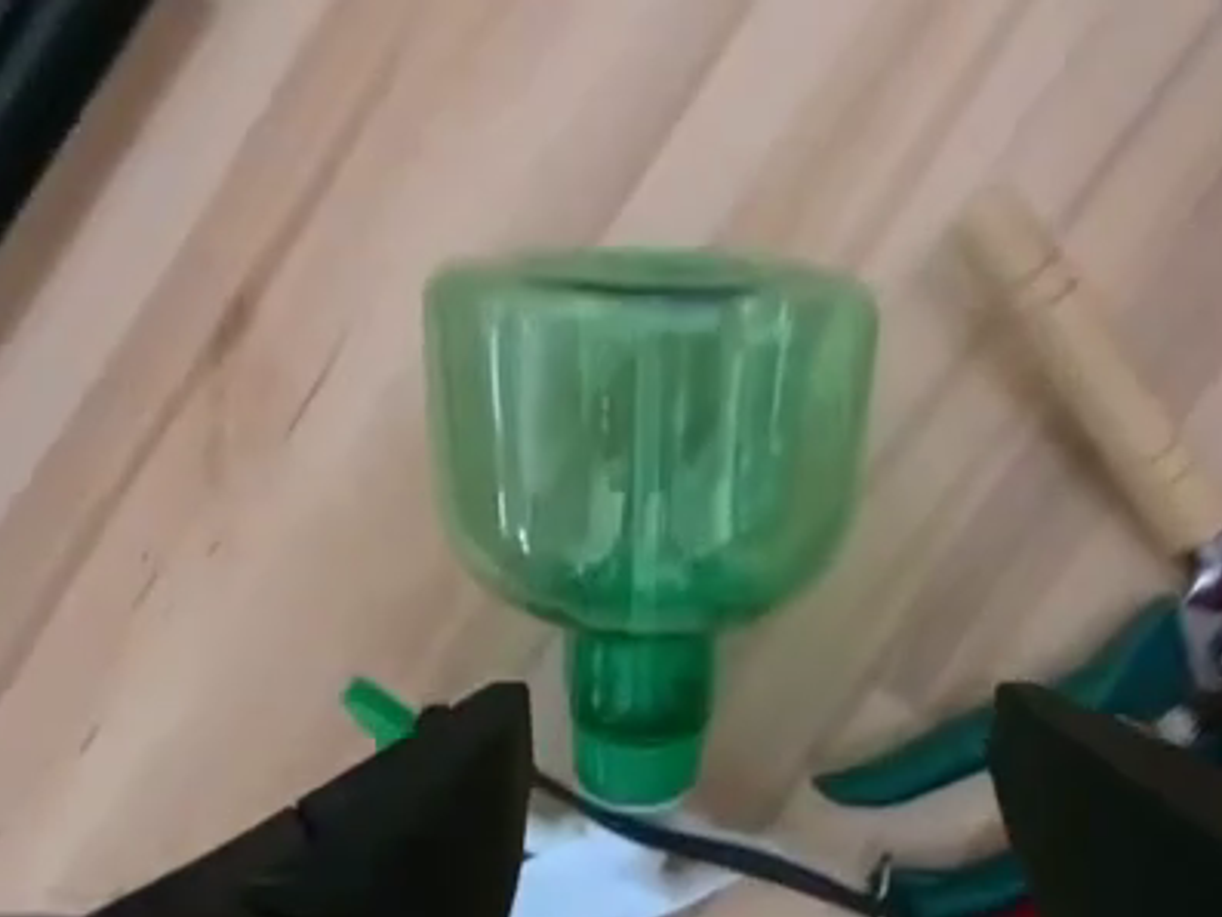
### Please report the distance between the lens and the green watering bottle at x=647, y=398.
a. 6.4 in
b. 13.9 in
a

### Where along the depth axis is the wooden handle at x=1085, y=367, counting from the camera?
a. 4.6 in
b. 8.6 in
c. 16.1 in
b

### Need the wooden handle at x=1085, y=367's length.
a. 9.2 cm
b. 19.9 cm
a

